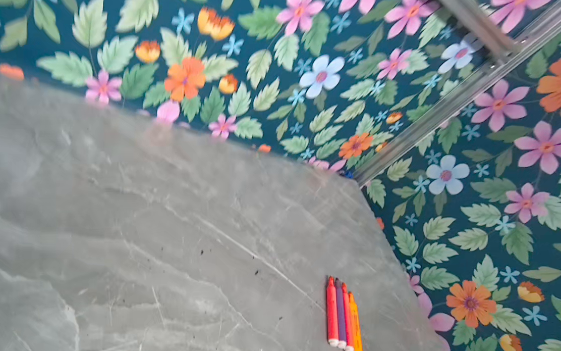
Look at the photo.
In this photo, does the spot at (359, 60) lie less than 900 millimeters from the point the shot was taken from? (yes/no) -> yes
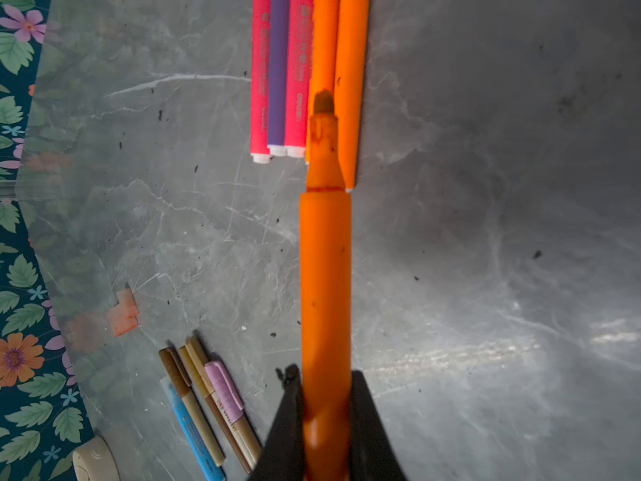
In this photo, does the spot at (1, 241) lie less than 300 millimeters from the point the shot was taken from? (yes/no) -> no
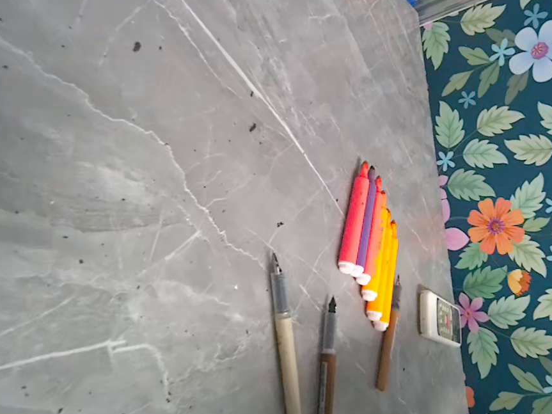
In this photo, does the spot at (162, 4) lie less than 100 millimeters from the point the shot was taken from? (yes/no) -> no
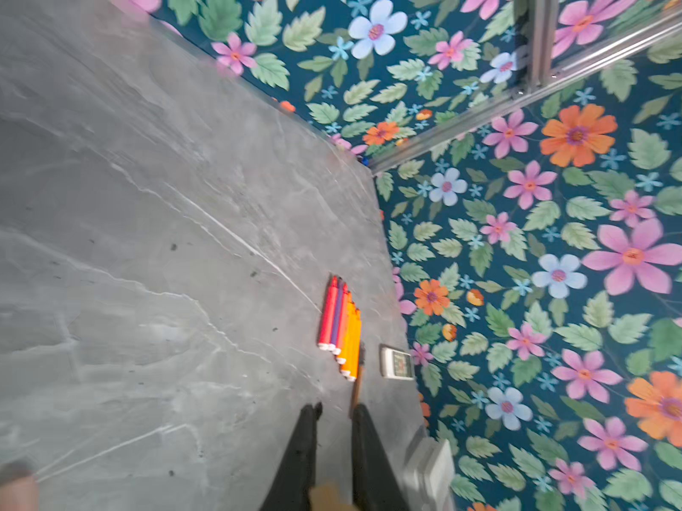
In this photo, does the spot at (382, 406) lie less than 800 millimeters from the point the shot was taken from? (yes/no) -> yes
